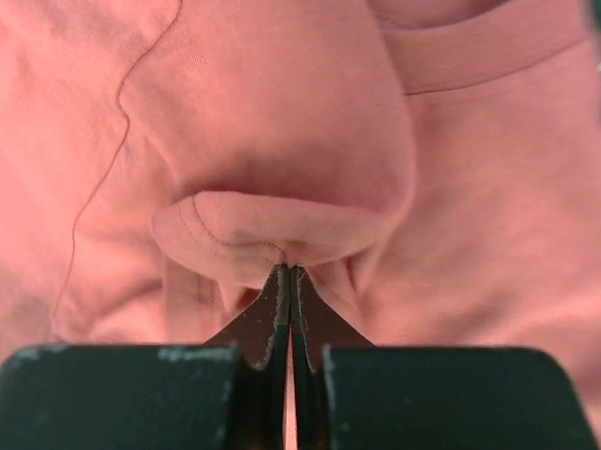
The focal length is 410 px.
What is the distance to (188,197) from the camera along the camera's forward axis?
0.496ft

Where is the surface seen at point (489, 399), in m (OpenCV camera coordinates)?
(0.015, 0.014, 0.032)

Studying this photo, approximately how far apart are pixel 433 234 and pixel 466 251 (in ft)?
0.039

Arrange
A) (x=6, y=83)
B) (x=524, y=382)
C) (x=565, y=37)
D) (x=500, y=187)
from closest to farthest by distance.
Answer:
(x=524, y=382), (x=565, y=37), (x=500, y=187), (x=6, y=83)

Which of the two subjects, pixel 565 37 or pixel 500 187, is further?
pixel 500 187

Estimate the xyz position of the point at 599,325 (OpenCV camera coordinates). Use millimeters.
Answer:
(99, 34, 134)

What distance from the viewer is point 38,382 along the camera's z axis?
32mm

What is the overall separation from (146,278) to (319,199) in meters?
0.094

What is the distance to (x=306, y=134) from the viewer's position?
0.137 meters

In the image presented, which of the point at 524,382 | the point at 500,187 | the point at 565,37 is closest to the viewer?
the point at 524,382

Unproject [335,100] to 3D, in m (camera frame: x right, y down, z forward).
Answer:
(0.011, -0.040, 0.130)

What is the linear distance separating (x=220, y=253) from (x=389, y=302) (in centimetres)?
6.6

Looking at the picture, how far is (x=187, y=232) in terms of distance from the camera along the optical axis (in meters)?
0.151

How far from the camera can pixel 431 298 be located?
0.472ft

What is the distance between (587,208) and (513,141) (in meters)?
0.030

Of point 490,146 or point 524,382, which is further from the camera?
point 490,146

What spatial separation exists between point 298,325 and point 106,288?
141 millimetres

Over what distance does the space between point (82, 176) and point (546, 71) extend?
17.8 centimetres

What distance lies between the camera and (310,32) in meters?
0.123

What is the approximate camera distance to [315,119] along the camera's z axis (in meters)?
0.134

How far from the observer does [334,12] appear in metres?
0.120

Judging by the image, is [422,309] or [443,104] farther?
[422,309]

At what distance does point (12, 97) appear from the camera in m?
0.173
